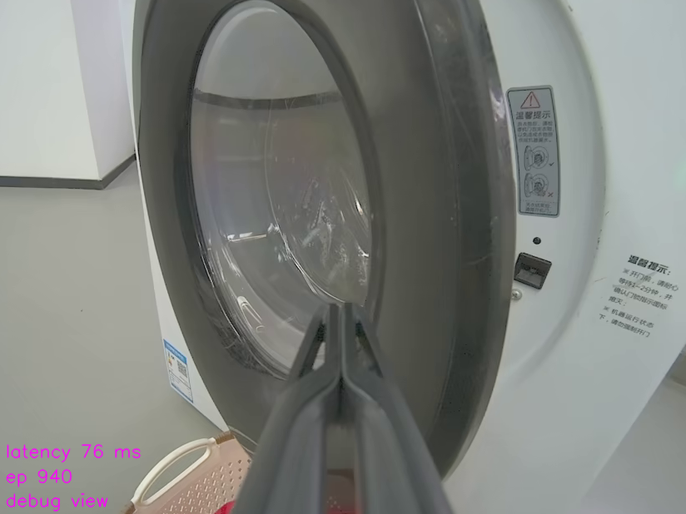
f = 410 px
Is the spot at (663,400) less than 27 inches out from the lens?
No.

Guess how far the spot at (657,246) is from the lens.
8.9 inches.

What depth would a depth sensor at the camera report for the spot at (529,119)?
10.1 inches.

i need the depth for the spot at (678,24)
7.5 inches.

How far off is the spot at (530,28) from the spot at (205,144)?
12.1 inches.

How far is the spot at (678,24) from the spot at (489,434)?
11.6 inches.

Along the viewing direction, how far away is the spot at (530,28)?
9.2 inches.

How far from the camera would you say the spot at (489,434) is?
13.2 inches.

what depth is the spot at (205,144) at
16.2 inches.

